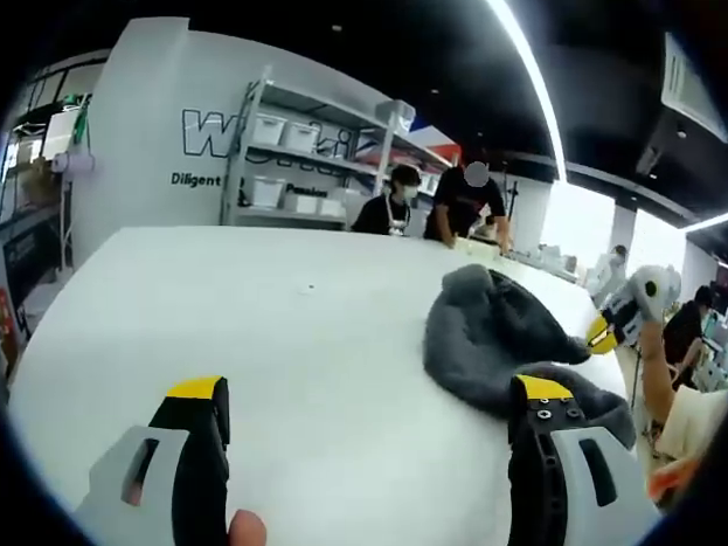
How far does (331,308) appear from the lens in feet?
1.209

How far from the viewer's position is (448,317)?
30.2 cm

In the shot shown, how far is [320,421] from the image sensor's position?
6.59 inches

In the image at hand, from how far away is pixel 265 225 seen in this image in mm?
2459

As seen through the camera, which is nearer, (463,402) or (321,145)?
(463,402)

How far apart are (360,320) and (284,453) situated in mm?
228

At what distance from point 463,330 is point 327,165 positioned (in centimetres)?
287.5

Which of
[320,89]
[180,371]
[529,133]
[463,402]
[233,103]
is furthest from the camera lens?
[529,133]

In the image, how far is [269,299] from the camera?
0.346 m

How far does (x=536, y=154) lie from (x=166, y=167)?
19.957 feet

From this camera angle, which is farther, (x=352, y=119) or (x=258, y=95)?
(x=352, y=119)

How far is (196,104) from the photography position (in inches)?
60.33

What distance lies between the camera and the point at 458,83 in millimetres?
2400

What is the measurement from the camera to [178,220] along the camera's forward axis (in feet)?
6.101

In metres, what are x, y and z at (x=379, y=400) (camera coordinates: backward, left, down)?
(-0.203, -0.013, 0.115)

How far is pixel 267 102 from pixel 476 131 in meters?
3.691

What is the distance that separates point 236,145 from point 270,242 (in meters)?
1.989

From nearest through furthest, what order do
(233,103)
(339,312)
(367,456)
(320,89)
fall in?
(367,456), (339,312), (233,103), (320,89)

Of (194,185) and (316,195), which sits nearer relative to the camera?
(194,185)

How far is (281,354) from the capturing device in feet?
0.776

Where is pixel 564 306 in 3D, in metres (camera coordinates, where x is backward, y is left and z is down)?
(-0.667, -0.718, 0.122)

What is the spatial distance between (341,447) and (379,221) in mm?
1630

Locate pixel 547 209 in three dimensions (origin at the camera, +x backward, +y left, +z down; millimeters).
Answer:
(-4416, -4200, -1449)
